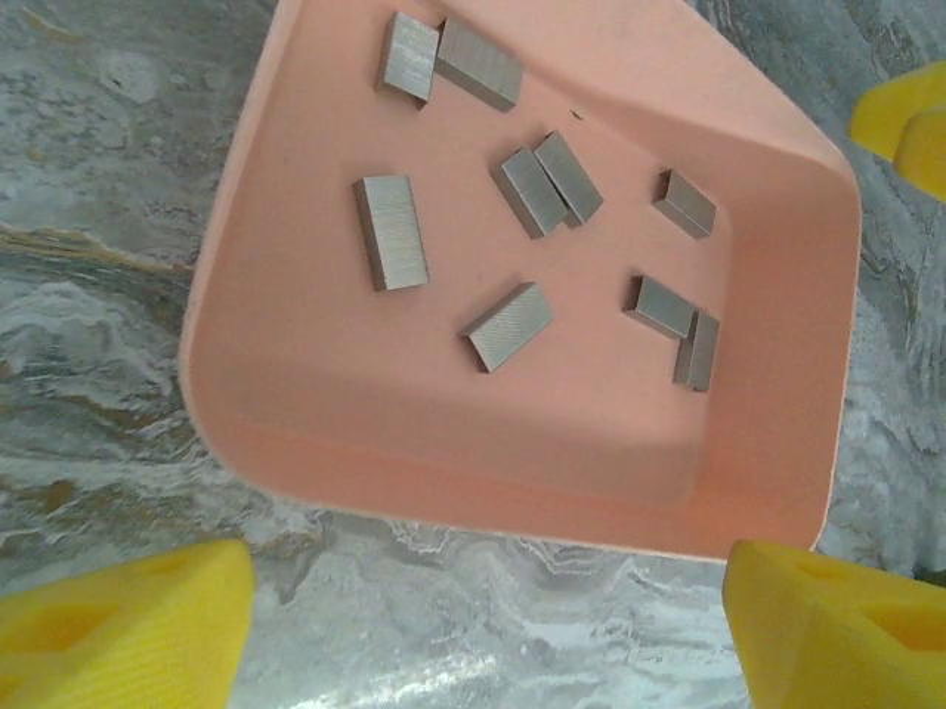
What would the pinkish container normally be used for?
It is normally used for holding or carrying small loose items.

To grasp the thing at (390, 232), what opening width is needed?
Around 0.6 inches across.

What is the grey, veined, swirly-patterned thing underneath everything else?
A marble-look surface

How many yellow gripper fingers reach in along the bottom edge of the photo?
There are two yellow fingers along the bottom edge.

